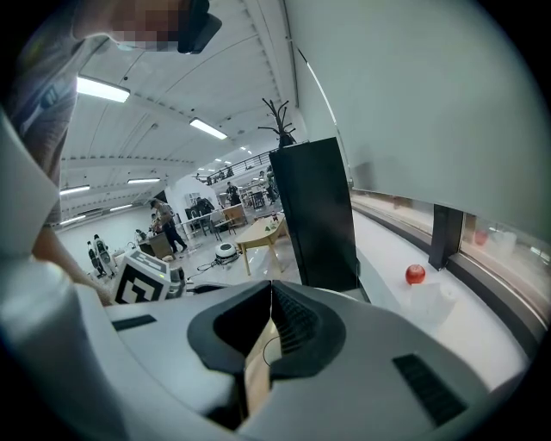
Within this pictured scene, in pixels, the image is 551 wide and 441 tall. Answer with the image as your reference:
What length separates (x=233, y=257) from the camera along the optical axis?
2.11 metres

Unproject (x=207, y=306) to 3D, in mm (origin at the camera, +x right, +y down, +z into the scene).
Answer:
(-38, 49, 60)

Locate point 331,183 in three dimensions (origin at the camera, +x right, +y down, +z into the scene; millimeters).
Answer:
(320, -206, 700)

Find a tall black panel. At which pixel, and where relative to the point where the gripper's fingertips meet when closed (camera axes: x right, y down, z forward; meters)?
(315, 214), offset (0.248, -0.077, 0.655)

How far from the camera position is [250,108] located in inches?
103.29

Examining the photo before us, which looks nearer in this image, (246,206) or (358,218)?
(358,218)

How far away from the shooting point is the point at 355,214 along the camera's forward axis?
1283 mm

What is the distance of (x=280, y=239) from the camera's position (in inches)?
92.53

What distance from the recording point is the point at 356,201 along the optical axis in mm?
1576

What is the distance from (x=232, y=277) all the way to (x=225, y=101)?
10.973 feet

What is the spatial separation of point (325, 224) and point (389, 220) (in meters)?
0.55

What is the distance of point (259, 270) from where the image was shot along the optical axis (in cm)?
159.0

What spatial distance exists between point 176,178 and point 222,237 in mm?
3289

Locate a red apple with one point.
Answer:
[415, 274]

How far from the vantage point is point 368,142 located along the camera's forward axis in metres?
0.63

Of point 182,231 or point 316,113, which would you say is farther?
point 182,231

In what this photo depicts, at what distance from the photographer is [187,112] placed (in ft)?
6.39

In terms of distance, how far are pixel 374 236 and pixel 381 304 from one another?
1.557 ft

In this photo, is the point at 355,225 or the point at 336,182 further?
the point at 355,225
